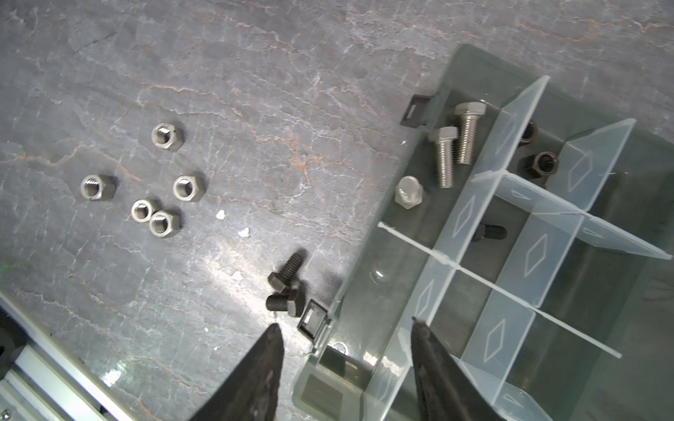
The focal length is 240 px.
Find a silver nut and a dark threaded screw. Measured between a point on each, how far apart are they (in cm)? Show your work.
Silver nut: at (97, 187), depth: about 24.3 cm
Dark threaded screw: at (291, 266), depth: about 22.1 cm
Gap in the image plane: about 21.6 cm
Depth gap = 24.3 - 22.1 = 2.2 cm
Straight-line distance = sqrt(gap in the image plane^2 + depth gap^2) = sqrt(21.6^2 + 2.2^2) = 21.7 cm
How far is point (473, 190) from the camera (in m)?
0.20
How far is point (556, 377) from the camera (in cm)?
19.7
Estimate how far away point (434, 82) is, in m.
0.23
